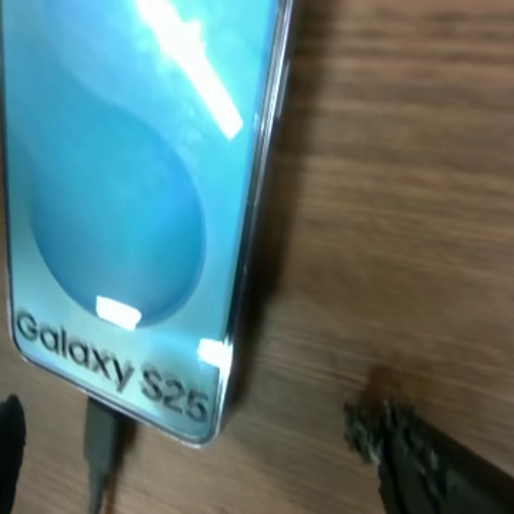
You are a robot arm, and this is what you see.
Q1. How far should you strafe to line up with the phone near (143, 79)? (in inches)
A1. 0.4 inches to the left

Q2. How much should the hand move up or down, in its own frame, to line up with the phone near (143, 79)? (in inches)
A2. 2.6 inches up

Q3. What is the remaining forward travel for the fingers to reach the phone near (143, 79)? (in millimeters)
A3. about 25 millimeters

